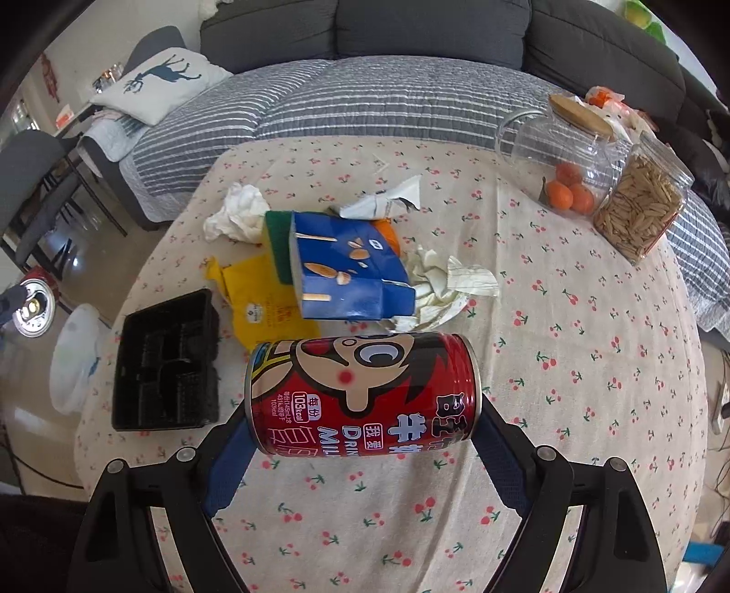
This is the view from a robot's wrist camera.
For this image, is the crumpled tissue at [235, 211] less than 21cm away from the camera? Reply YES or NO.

NO.

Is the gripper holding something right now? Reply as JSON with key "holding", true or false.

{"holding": true}

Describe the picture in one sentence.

A two-jaw gripper holds a red drink can above a cherry-print tablecloth with a black tray, crumpled papers, wrappers and glass containers on it, and a grey sofa behind.

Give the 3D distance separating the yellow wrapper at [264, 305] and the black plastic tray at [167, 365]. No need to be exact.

Approximately 10cm.

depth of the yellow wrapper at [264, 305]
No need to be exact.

Roughly 22cm.

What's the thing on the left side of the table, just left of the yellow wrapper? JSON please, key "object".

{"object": "black plastic tray"}

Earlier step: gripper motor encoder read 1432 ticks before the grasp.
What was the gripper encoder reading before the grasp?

1432 ticks

